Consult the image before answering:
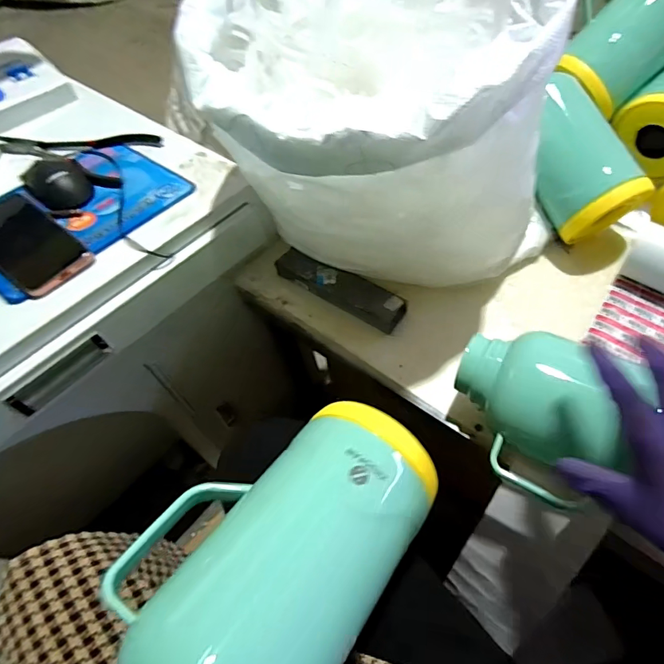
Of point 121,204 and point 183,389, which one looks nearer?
point 121,204

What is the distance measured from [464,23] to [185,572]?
50.7 centimetres

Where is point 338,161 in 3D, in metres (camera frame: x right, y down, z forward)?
(0.008, -0.136, 0.354)

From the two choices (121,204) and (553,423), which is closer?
(553,423)

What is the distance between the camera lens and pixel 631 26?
58.5cm

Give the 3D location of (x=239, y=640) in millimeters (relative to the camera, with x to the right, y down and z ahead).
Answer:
(-54, 191, 294)

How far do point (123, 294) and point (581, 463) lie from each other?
20.43 inches

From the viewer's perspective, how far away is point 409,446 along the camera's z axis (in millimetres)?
371

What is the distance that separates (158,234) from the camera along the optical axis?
585mm

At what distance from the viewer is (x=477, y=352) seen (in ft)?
1.498

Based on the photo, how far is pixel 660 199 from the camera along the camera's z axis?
56.1cm

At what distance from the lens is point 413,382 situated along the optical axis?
551mm

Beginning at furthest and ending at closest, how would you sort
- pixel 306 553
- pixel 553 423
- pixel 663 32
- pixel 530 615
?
pixel 663 32 > pixel 530 615 > pixel 553 423 > pixel 306 553

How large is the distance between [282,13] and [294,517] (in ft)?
1.628

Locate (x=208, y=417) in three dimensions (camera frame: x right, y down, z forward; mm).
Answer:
(-203, 146, 817)

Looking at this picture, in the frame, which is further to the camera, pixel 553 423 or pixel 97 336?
pixel 97 336

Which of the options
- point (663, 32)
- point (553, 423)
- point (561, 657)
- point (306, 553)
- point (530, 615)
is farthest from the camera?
point (561, 657)

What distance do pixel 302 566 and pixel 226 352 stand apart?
492 millimetres

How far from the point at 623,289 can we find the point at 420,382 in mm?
331

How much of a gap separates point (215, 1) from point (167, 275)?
12.00 inches

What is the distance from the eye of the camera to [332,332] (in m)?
0.601

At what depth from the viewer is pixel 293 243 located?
25.39 inches

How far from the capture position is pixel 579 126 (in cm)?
54.3
